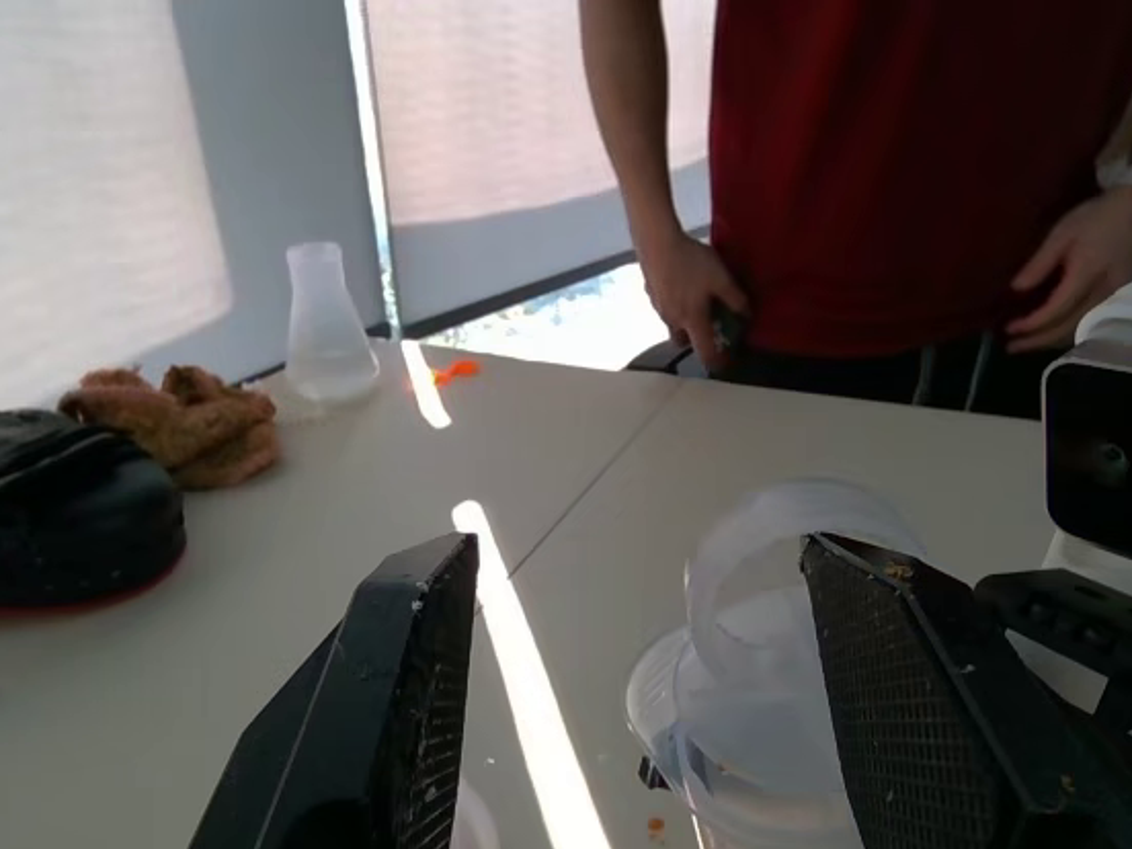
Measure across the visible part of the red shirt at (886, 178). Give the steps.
Actual span ≈ 33.5 cm
Edges: (712, 178), (1094, 178)
Apparent span = 1094 − 712 = 382 px
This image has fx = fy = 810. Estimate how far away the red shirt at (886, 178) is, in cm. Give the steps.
Depth = focal length × actual span ÷ apparent span = 810 × 33.5 ÷ 382 = 71.0 cm
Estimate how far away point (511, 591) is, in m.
0.473
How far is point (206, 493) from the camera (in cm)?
59.7
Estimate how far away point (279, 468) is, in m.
0.628
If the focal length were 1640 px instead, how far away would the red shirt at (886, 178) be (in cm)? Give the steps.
Depth = focal length × actual span ÷ apparent span = 1640 × 33.5 ÷ 382 = 143.8 cm
